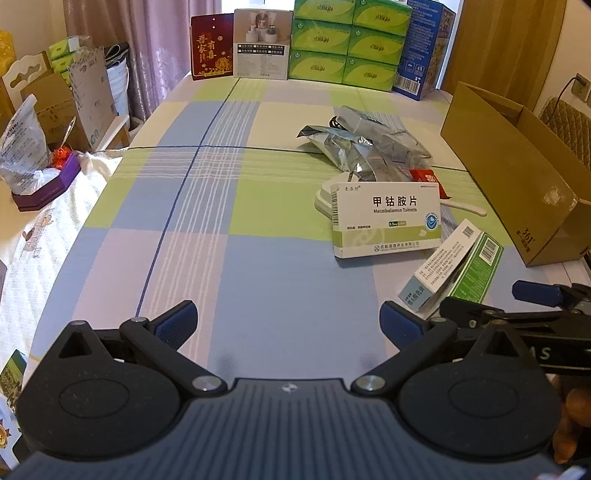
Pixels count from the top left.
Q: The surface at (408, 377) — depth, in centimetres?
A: From the viewpoint of this photo, the surface at (408, 377) is 6.3 cm away.
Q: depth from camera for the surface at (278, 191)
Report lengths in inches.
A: The z-distance from the camera to the surface at (278, 191) is 13.2 in.
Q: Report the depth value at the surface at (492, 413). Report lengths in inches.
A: The surface at (492, 413) sits 1.6 in from the camera.
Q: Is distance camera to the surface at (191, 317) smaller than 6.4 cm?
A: no
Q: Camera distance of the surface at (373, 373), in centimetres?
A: The surface at (373, 373) sits 6.4 cm from the camera.
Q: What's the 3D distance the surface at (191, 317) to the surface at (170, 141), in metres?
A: The 3D distance between the surface at (191, 317) and the surface at (170, 141) comes to 0.365 m.
